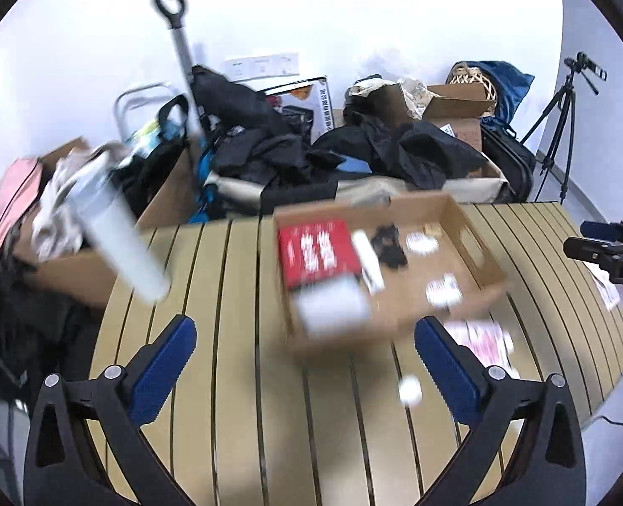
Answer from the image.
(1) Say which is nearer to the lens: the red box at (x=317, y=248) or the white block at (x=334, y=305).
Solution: the white block
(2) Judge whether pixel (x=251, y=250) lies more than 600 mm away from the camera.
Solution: no
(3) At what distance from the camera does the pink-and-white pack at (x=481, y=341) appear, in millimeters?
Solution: 283 mm
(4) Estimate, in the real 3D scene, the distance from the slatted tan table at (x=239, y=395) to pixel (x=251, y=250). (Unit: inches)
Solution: 9.3 in
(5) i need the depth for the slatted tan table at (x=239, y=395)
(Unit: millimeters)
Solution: 274 mm
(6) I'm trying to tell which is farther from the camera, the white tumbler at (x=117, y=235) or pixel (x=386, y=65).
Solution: pixel (x=386, y=65)
